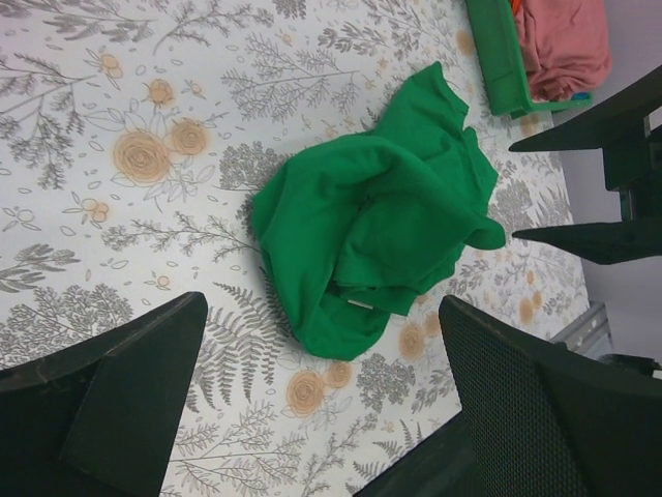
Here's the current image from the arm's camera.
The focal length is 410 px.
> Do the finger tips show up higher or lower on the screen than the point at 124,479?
higher
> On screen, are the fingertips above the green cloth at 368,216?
no
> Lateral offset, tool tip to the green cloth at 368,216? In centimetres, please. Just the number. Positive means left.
-3.7
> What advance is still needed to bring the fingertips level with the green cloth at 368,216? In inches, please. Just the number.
5.9
